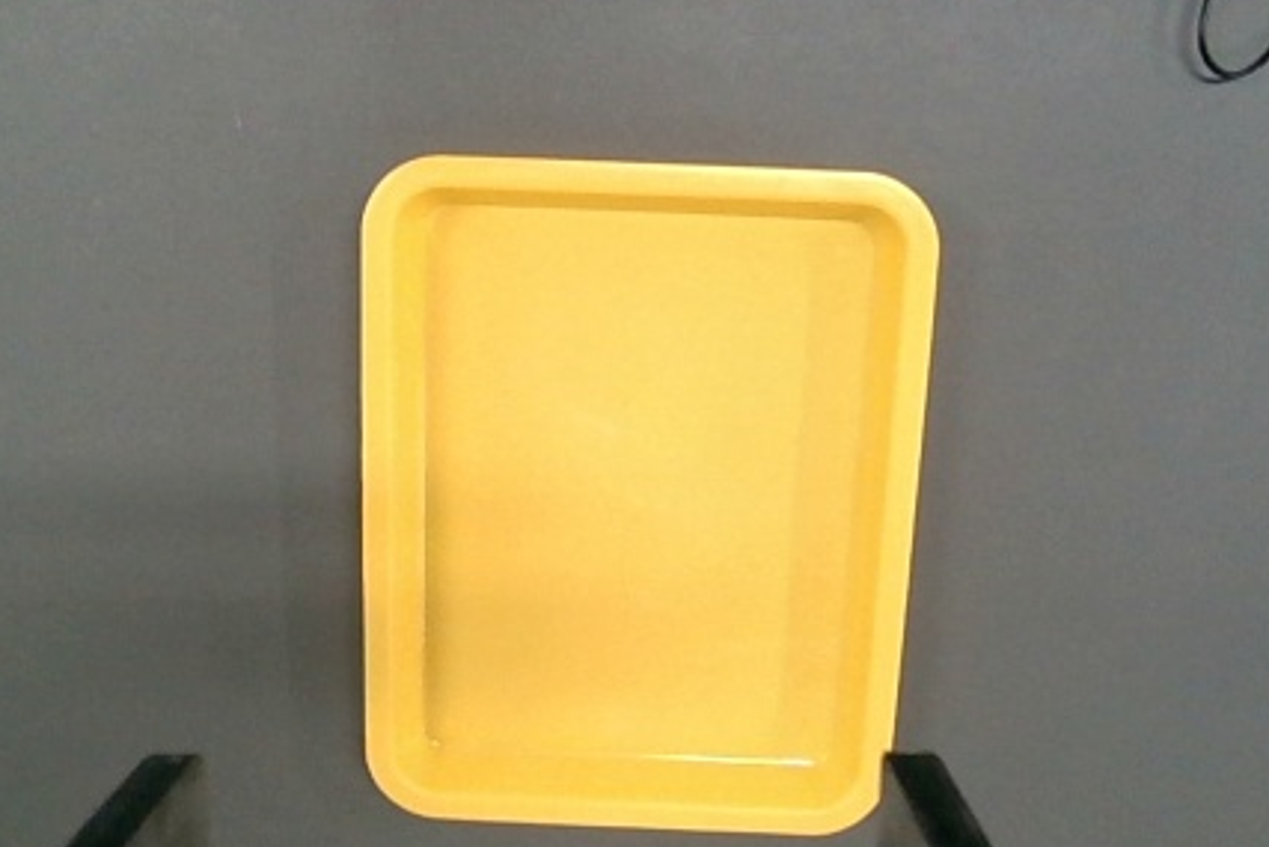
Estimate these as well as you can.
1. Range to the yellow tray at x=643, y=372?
Roughly 22.3 in
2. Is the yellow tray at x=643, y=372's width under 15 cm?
No
